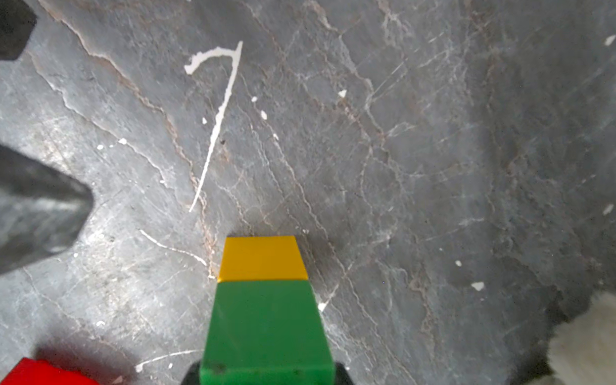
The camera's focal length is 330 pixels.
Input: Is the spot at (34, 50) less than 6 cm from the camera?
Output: Nope
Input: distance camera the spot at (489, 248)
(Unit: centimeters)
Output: 16.8 cm.
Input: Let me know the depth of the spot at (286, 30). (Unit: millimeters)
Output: Maybe 129 mm.
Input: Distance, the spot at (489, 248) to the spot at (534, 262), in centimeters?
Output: Around 2.6 cm, point to point.
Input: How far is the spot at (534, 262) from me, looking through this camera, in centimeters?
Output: Its depth is about 17.4 cm.
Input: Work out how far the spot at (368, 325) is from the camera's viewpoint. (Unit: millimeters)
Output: The depth is 168 mm.
